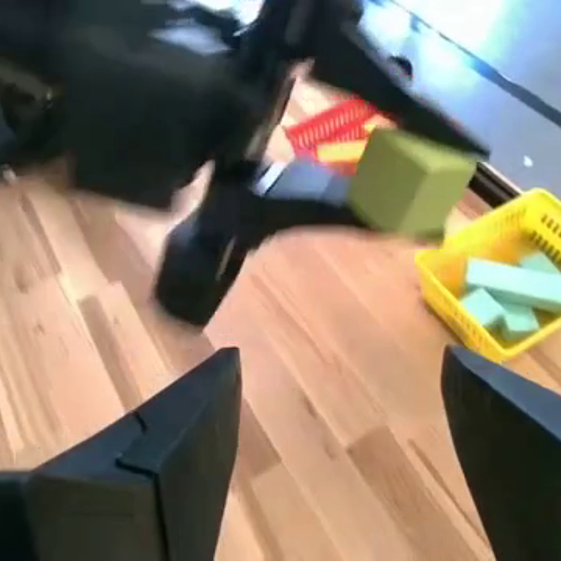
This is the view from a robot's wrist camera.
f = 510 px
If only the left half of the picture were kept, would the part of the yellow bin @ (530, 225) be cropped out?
yes
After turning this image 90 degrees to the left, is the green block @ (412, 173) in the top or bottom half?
top
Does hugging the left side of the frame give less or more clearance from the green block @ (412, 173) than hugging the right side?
more
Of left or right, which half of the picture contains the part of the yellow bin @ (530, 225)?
right
